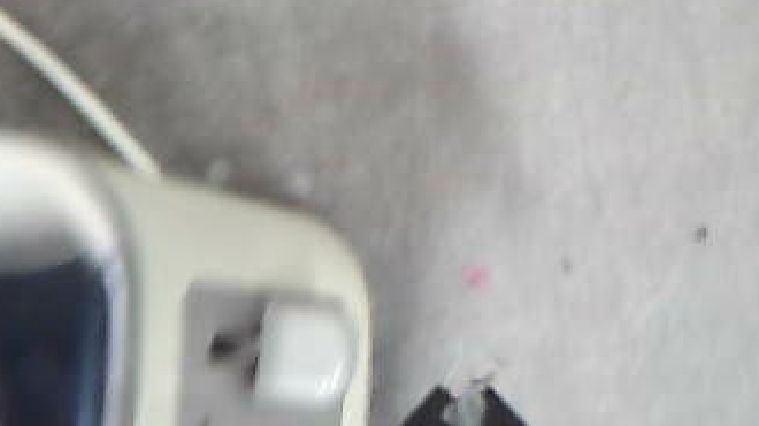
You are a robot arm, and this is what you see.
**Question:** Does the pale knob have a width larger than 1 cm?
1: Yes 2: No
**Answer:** 1

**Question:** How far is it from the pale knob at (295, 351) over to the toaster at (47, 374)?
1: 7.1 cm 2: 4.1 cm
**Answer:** 1

